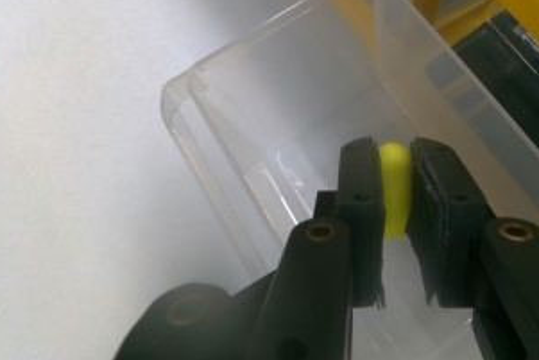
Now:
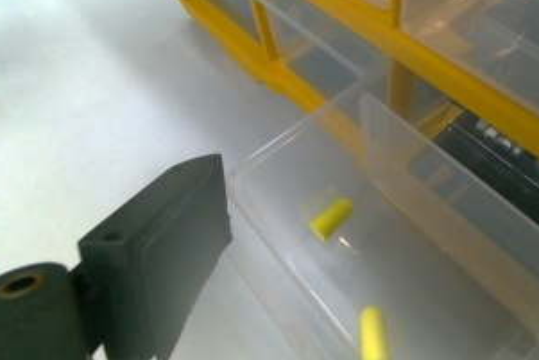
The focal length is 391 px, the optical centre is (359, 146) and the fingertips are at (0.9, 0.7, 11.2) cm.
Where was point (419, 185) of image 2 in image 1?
[435, 93]
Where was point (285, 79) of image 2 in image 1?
out of view
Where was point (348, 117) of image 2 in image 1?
out of view
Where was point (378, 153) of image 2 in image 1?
[393, 48]
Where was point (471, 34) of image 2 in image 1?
out of view
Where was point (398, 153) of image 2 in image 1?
[415, 52]
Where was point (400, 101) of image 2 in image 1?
out of view
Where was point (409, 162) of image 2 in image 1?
[427, 64]
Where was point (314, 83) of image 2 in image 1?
out of view
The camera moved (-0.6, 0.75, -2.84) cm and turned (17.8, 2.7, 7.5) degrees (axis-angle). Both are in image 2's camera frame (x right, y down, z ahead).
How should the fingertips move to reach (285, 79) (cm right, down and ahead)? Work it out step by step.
Match in image 1: out of view, so can't triangulate
Depth ≈ 27.4 cm
Right of the camera = (x − centre x) × depth ÷ focal length = (285 − 359) × 27.4 ÷ 391 = -5.2 cm
Down from the camera = (y − centre y) × depth ÷ focal length = (79 − 146) × 27.4 ÷ 391 = -4.7 cm
Offset = (right, down, depth) − fingertips = (-5.2, -4.7, 27.4) − (0.9, 0.7, 11.2) = (-6.1, -5.4, 16.2) cm
Is that point where the fingertips would close? no
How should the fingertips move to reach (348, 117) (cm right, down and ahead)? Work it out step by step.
Match in image 1: out of view, so can't triangulate
Depth ≈ 16.8 cm
Right of the camera = (x − centre x) × depth ÷ focal length = (348 − 359) × 16.8 ÷ 391 = -0.5 cm
Down from the camera = (y − centre y) × depth ÷ focal length = (117 − 146) × 16.8 ÷ 391 = -1.2 cm
Offset = (right, down, depth) − fingertips = (-0.5, -1.2, 16.8) − (0.9, 0.7, 11.2) = (-1.4, -1.9, 5.6) cm
Is that point where the fingertips would close? no
